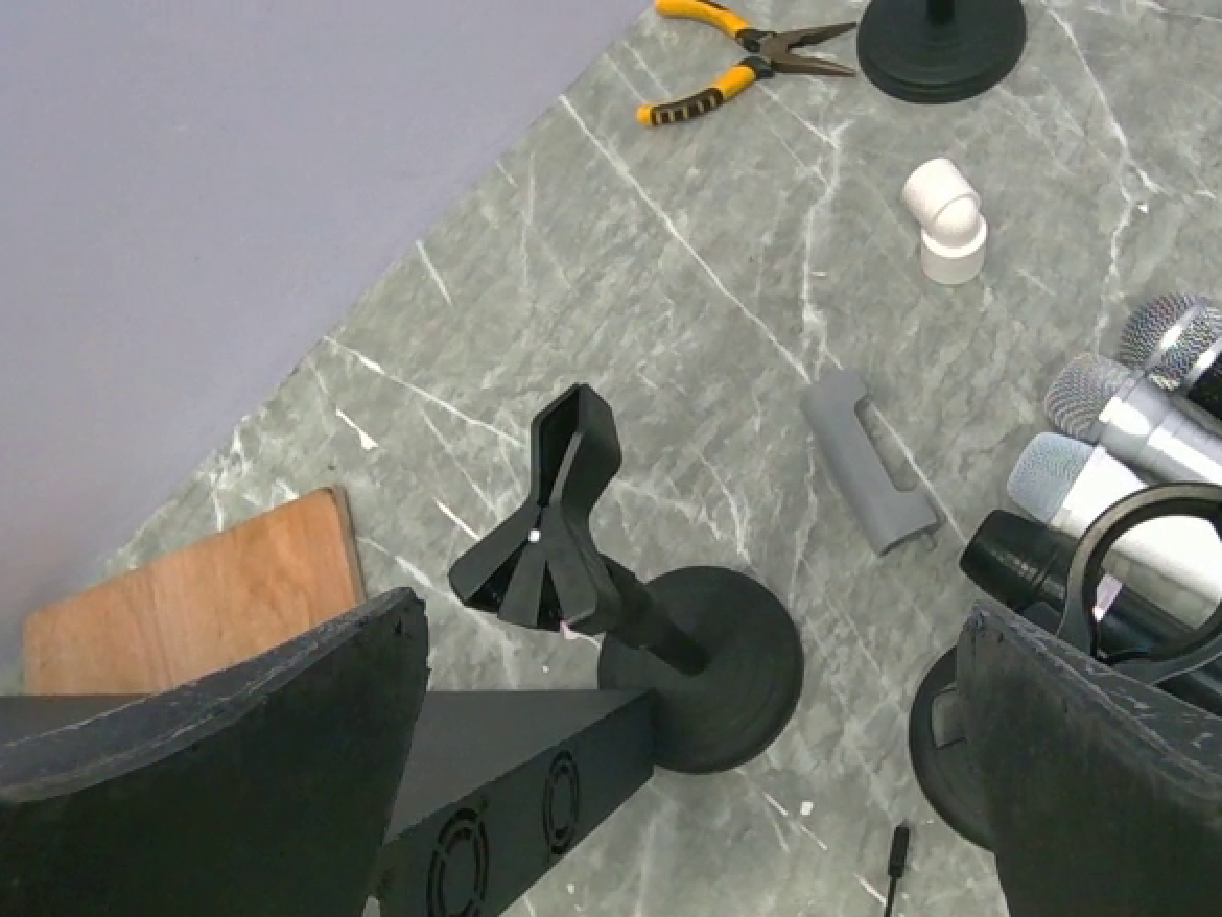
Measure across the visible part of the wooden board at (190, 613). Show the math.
True span ≈ 22.6 cm
Endpoints: (26, 684), (351, 545)
Span in the image = sqrt((351 - 26)^2 + (684 - 545)^2) = 353 px
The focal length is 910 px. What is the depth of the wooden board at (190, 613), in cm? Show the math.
Depth = focal length * true span / span in the image = 910 * 22.6 / 353 = 58.3 cm
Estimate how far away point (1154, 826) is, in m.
0.08
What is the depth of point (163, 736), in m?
0.09
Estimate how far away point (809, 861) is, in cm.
44.4
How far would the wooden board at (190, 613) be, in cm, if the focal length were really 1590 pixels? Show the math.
Depth = focal length * true span / span in the image = 1590 * 22.6 / 353 = 101.8 cm
